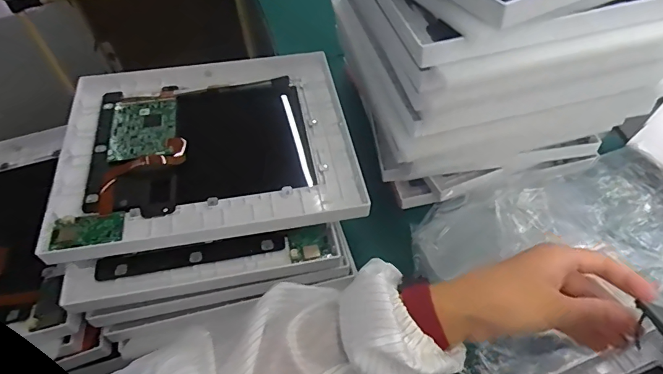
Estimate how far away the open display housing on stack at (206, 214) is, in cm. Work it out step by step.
Opposite edges: (35, 248), (369, 197)
Real span ≈ 37.9 cm
Span in the image = √((369 − 35)² + (248 − 197)²) = 338 px
Focal length ≈ 450 px
Depth = focal length × real span / span in the image = 450 × 37.9 / 338 = 50.5 cm
